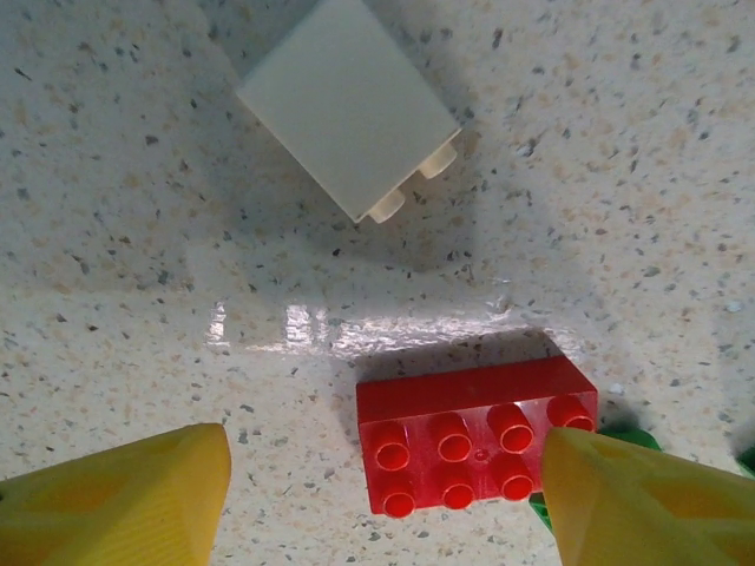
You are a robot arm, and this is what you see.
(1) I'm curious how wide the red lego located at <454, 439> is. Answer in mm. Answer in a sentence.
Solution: The span of the red lego located at <454, 439> from edge to edge is 35 millimeters.
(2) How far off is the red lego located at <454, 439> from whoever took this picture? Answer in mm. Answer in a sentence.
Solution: The red lego located at <454, 439> has a depth from the camera of 118 millimeters.
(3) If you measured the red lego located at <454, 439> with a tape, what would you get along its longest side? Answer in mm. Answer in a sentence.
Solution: In real life, the red lego located at <454, 439> is about 60 millimeters long.
